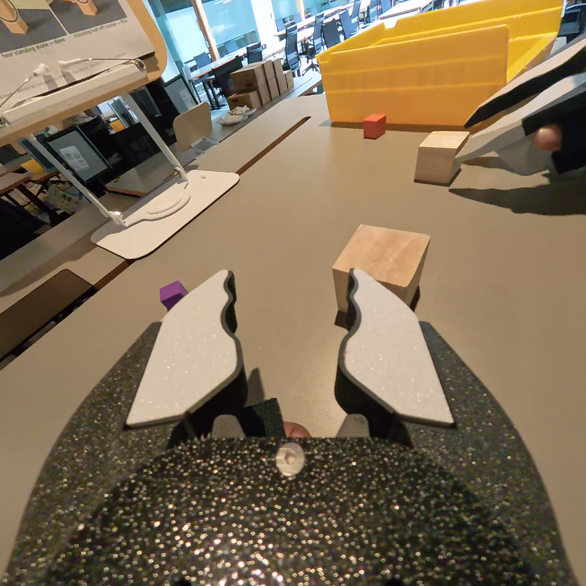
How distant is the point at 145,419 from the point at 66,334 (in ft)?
0.950

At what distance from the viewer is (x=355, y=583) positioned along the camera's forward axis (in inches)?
1.44

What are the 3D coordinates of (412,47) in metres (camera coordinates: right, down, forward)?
(0.160, -0.327, 0.328)

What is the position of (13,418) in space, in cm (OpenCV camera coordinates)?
(-23.9, 10.7, 21.0)

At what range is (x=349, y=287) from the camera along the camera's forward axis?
12.1cm

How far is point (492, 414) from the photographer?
63 mm

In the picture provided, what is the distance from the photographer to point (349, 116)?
0.461m

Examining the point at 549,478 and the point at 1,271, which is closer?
the point at 549,478

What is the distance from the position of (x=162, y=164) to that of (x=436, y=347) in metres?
2.328

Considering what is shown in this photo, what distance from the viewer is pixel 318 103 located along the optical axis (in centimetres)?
59.3

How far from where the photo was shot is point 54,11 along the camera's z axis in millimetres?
288

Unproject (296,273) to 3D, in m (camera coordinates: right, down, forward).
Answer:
(0.003, -0.020, 0.244)

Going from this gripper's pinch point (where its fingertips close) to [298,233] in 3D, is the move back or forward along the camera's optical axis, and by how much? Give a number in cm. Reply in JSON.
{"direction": "forward", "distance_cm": 14.1}

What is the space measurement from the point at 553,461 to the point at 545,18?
0.592 metres

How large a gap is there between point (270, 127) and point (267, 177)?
0.834 feet

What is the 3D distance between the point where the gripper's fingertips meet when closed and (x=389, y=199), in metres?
0.208

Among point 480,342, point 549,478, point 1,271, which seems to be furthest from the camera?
point 1,271

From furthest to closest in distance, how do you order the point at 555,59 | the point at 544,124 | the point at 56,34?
the point at 56,34
the point at 555,59
the point at 544,124

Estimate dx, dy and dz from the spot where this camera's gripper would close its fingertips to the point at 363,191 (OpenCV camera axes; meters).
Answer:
(0.090, -0.119, 0.167)

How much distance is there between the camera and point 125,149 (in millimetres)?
2084

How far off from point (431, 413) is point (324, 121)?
58.4 cm

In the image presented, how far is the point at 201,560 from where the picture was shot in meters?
0.038

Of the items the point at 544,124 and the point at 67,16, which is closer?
the point at 544,124

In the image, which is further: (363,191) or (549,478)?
(363,191)

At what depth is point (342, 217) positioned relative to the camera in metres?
0.286

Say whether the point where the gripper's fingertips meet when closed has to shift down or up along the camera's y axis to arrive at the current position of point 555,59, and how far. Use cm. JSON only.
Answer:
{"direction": "up", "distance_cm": 19.7}

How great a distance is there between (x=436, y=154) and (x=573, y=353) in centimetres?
22.3
